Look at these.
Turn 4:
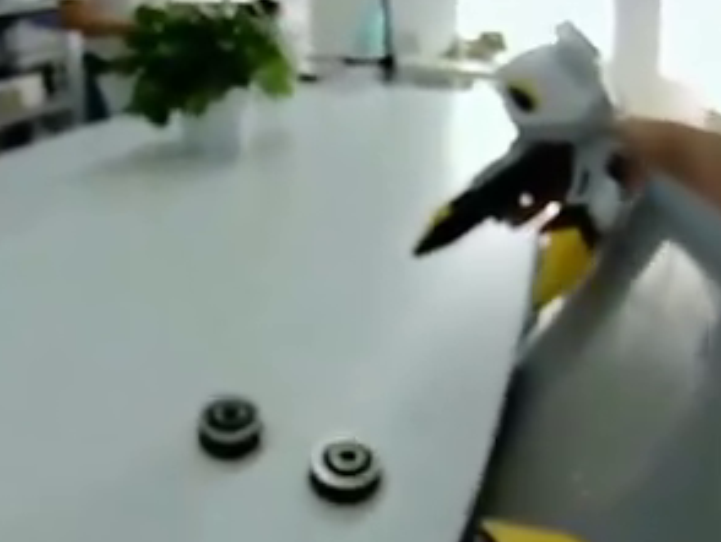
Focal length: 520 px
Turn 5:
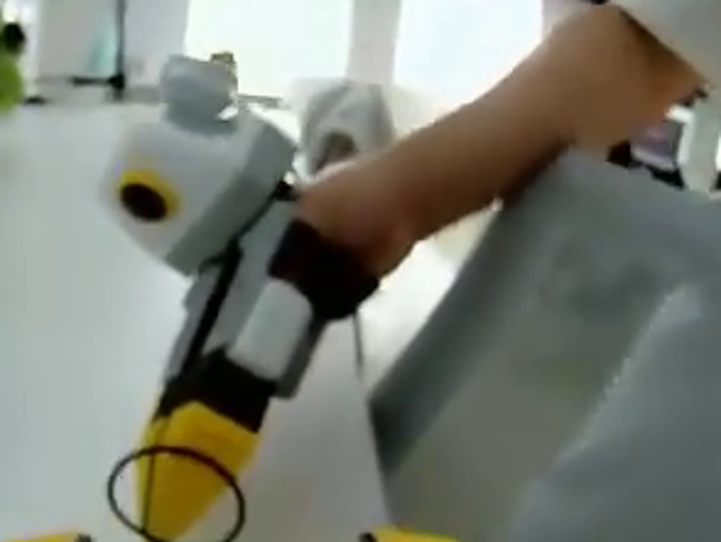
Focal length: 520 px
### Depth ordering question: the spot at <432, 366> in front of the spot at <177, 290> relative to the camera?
Yep

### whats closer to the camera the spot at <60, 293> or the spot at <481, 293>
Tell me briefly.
The closer one is the spot at <481, 293>.

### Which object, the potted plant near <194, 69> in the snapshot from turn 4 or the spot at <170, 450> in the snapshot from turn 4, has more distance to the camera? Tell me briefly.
The potted plant near <194, 69> in the snapshot from turn 4 is the more distant one.

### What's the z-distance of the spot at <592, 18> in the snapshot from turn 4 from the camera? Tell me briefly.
Its depth is about 425.5 cm.

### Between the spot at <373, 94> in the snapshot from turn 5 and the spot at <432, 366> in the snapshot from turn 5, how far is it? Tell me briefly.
It's about 87.9 cm.

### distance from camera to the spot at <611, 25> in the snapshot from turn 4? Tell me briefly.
421.0 cm, roughly.

